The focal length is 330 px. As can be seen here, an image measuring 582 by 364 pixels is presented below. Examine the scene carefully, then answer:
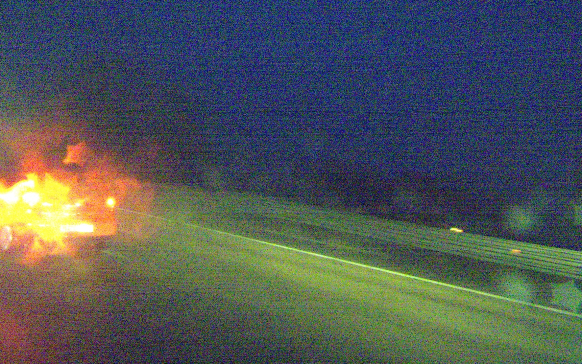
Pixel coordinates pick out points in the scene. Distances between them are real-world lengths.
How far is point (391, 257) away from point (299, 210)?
4.20 metres

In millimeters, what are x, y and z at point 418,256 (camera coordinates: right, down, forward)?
(4441, 2498, 11396)

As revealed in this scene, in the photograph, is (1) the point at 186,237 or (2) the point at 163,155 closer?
(1) the point at 186,237

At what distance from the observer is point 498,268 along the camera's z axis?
992cm

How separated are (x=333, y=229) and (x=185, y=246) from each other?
6171 millimetres

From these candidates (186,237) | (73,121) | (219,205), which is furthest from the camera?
(73,121)

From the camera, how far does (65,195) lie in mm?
4752

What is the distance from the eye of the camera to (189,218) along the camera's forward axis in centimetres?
1671

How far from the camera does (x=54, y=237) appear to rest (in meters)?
4.50

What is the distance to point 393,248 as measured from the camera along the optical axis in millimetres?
12448

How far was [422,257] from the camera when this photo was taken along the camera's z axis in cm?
1126

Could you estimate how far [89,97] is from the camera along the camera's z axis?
109 feet

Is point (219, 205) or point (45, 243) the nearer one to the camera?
point (45, 243)

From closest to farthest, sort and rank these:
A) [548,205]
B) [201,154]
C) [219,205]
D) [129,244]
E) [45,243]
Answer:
[45,243], [129,244], [548,205], [219,205], [201,154]

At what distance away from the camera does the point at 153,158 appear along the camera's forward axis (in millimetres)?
33889

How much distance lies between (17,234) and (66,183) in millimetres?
1199

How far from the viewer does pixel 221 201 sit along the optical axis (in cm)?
1616

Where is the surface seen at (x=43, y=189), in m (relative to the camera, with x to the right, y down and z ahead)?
(-3.64, 0.11, 5.01)

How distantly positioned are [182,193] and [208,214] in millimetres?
2307

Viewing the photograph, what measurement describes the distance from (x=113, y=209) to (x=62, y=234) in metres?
0.72

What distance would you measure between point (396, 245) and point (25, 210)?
10756 mm

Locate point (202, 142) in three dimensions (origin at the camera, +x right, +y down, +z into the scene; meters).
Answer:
(-12.12, -5.07, 46.27)
